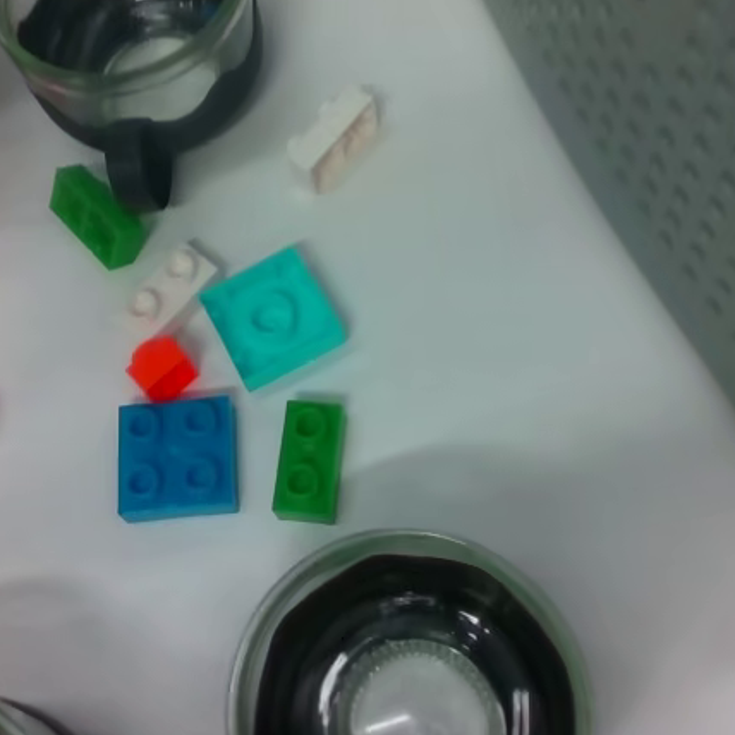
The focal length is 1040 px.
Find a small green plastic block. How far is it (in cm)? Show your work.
Position in the image: (114, 232)
Endpoints: (54, 175), (136, 256)
Size in pixels = √((136 − 54)² + (256 − 175)²) = 115 px
Real size ≈ 3.5 cm
Distance from the camera = focal length × real size ÷ size in pixels = 1040 × 3.5 ÷ 115 = 31.7 cm
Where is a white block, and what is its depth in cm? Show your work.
Position in the image: (346, 127)
Endpoints: (300, 177), (372, 98)
Size in pixels = √((372 − 300)² + (177 − 98)²) = 107 px
Real size ≈ 3.3 cm
Distance from the camera = focal length × real size ÷ size in pixels = 1040 × 3.3 ÷ 107 = 32.1 cm
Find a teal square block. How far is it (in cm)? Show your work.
Position in the image: (273, 316)
Endpoints: (223, 344), (324, 292)
Size in pixels = √((324 − 223)² + (344 − 292)²) = 114 px
Real size ≈ 3.2 cm
Distance from the camera = focal length × real size ÷ size in pixels = 1040 × 3.2 ÷ 114 = 29.2 cm
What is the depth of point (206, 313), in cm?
29.5
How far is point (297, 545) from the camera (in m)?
0.277
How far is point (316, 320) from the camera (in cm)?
29.1
